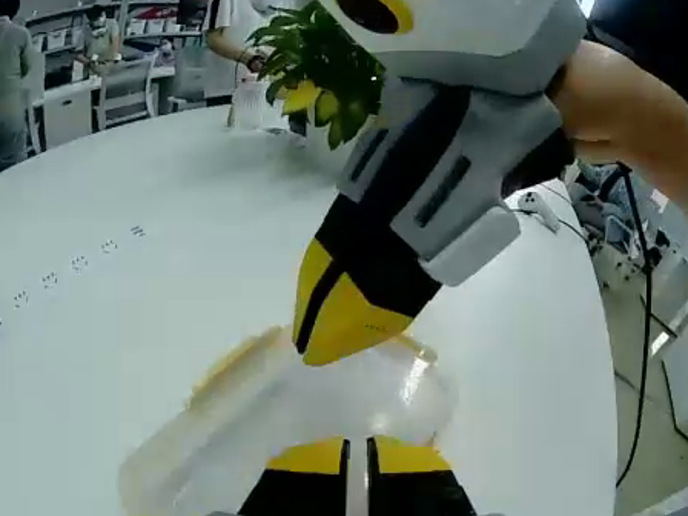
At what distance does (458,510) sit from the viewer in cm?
5.6

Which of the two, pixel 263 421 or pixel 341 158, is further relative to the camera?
pixel 341 158

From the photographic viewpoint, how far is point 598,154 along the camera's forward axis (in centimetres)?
10.0

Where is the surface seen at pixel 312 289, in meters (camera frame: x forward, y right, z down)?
(0.140, -0.014, 0.013)

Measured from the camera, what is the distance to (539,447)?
0.21m

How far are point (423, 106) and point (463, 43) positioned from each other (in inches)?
1.74

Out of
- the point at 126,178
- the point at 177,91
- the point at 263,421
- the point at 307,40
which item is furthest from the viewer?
the point at 177,91

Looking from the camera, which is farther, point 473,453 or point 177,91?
point 177,91

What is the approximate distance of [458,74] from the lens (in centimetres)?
8.9

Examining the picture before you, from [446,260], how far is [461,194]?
0.83 inches

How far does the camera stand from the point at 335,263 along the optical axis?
0.13 meters

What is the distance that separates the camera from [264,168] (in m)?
0.56

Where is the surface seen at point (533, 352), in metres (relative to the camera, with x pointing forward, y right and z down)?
(0.313, 0.216, 0.104)

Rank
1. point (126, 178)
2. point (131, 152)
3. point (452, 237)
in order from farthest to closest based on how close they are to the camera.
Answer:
point (131, 152) → point (126, 178) → point (452, 237)

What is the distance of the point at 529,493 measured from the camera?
0.574 feet

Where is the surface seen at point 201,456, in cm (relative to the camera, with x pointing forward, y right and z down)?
(16.8, -9.5, 12.6)

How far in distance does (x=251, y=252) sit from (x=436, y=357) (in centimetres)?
22.5

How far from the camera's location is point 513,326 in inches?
13.63

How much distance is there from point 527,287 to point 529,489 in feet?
1.02

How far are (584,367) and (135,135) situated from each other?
3.232 feet

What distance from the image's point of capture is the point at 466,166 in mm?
98

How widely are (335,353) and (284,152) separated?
1.950ft

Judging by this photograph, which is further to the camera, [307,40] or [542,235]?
[542,235]
